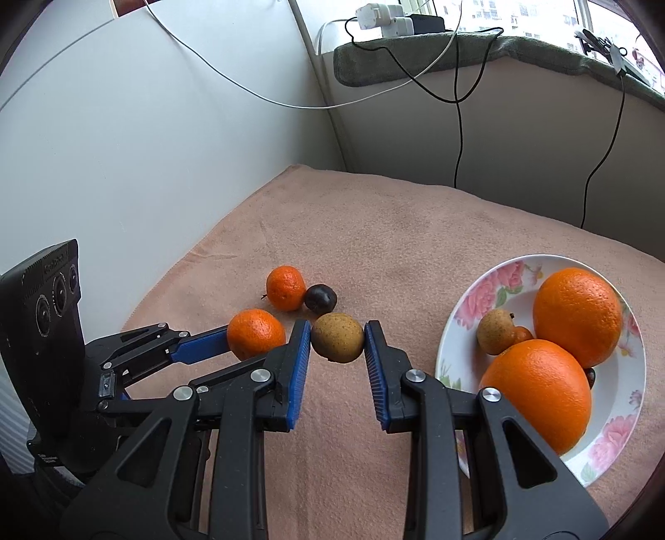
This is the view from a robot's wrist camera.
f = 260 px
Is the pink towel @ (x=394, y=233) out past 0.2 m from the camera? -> yes
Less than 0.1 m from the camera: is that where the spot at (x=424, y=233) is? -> no
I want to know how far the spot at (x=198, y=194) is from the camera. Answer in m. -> approximately 0.321 m
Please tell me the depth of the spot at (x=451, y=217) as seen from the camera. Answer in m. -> approximately 0.246 m
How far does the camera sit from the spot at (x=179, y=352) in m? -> approximately 0.135 m
